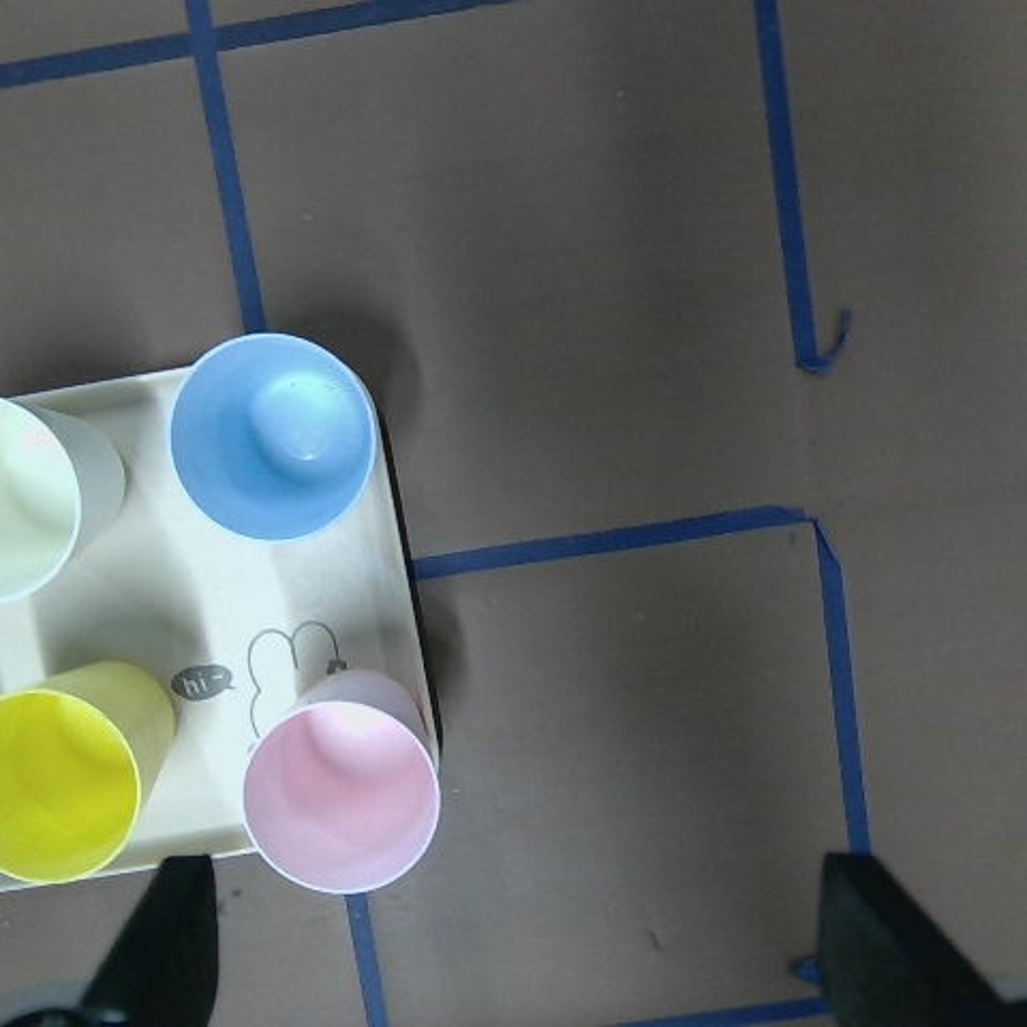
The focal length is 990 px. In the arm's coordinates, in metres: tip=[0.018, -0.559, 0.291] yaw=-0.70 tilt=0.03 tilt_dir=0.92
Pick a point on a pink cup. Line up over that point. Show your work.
Pink cup: pixel (343, 786)
Spot straight below the gripper: (484, 591)
Gap right in the image ≈ -0.066 m
Gap up in the image ≈ -0.086 m
Image right, in the arm's axes = (cos(yaw), sin(yaw)) = (cos(-0.70), sin(-0.70)) = (0.765, -0.644)
Image up, in the arm's axes = (-sin(yaw), cos(yaw)) = (0.644, 0.765)
Move = gap right × image right + gap up × image up = -0.066 × (0.765, -0.644) + (-0.086) × (0.644, 0.765) = (-0.106, -0.023) m
Target = tip + move = (0.018, -0.559) + (-0.106, -0.023) = (-0.088, -0.582) m
Distance to move = √((-0.106)² + (-0.023)²) = 0.108 m
Lined up before moving (within 0.02 m)? 0.108 ≥ 0.02, so no
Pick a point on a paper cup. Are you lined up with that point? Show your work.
Paper cup: pixel (52, 769)
Spot straight below the gripper: (484, 591)
Gap right in the image ≈ -0.188 m
Gap up in the image ≈ -0.067 m
Image right, in the arm's axes = (cos(yaw), sin(yaw)) = (cos(-0.70), sin(-0.70)) = (0.765, -0.644)
Image up, in the arm's axes = (-sin(yaw), cos(yaw)) = (0.644, 0.765)
Move = gap right × image right + gap up × image up = -0.188 × (0.765, -0.644) + (-0.067) × (0.644, 0.765) = (-0.187, 0.070) m
Target = tip + move = (0.018, -0.559) + (-0.187, 0.070) = (-0.169, -0.489) m
Distance to move = √((-0.187)² + 0.070²) = 0.200 m
Lined up (within 0.02 m)? 0.200 ≥ 0.02, so no
